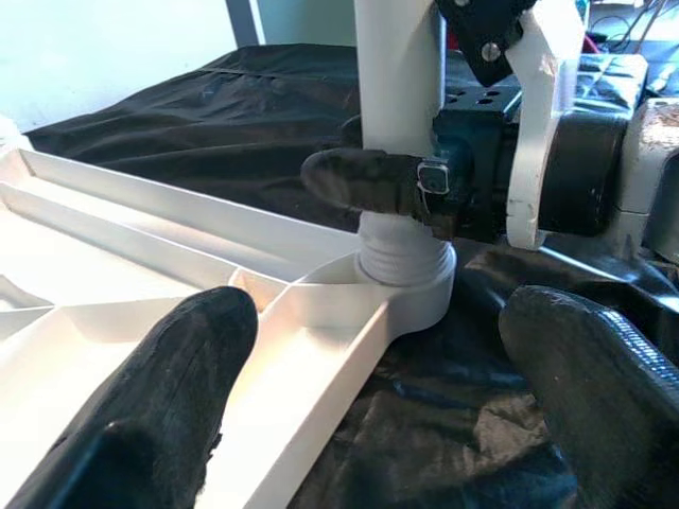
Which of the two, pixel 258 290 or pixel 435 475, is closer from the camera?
pixel 435 475

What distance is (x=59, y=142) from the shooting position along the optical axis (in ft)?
1.649

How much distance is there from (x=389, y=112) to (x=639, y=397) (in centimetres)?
13.0

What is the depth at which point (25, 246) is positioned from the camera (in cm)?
32.0

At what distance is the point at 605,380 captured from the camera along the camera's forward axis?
0.222 ft

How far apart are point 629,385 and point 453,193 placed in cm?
10.0

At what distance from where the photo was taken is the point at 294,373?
0.666 ft

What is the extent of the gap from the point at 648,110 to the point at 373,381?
0.497ft

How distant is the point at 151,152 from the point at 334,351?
1.141ft

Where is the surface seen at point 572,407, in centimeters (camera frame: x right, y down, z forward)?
(4.1, 2.8, 7.6)

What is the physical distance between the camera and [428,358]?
211 mm

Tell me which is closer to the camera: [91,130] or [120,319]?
[120,319]

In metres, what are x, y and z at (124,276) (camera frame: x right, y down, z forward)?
(-0.141, 0.014, 0.275)

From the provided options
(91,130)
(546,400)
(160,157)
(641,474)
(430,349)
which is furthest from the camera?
(91,130)

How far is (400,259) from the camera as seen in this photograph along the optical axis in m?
0.200

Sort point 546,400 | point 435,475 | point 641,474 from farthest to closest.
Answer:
1. point 435,475
2. point 546,400
3. point 641,474

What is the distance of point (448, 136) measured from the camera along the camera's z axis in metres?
0.159

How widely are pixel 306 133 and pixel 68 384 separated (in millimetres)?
310

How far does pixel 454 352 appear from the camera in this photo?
0.213 m

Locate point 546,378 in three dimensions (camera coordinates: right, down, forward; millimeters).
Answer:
(41, 25, 85)

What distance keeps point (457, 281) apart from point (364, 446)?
0.357 ft

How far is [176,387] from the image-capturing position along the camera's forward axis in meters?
0.065

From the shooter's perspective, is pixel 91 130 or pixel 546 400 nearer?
pixel 546 400
